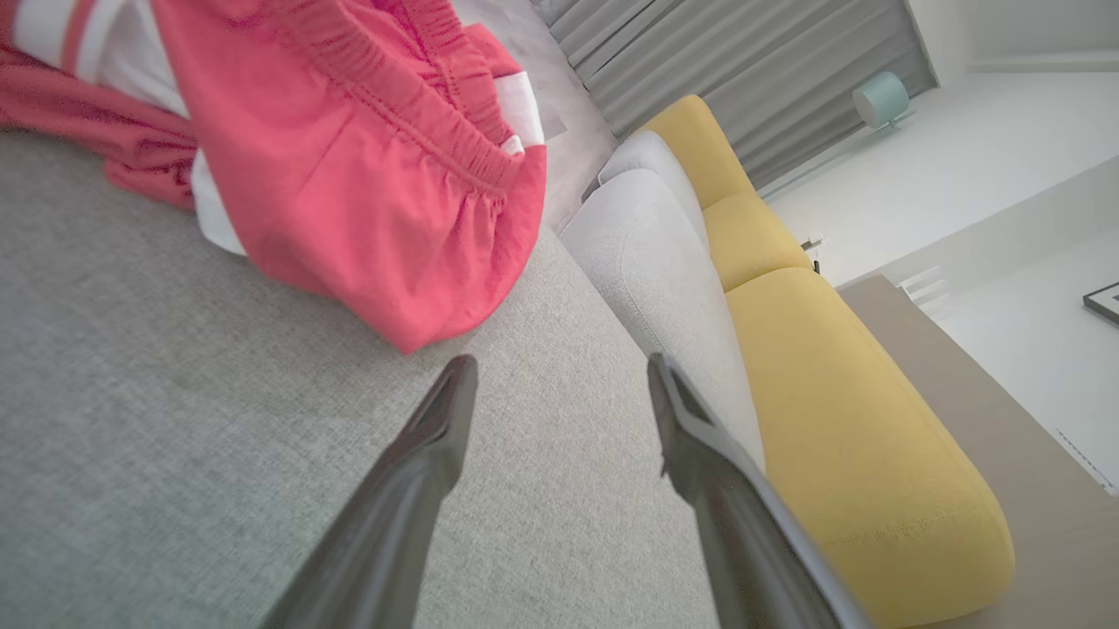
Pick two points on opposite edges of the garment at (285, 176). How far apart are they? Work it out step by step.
Real size ≈ 17.0 cm
Endpoints: (108, 176), (545, 176)
Size in pixels = 545 - 108 = 437 px
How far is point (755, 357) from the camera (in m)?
1.250
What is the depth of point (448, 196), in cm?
14.7
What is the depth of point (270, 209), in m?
0.108
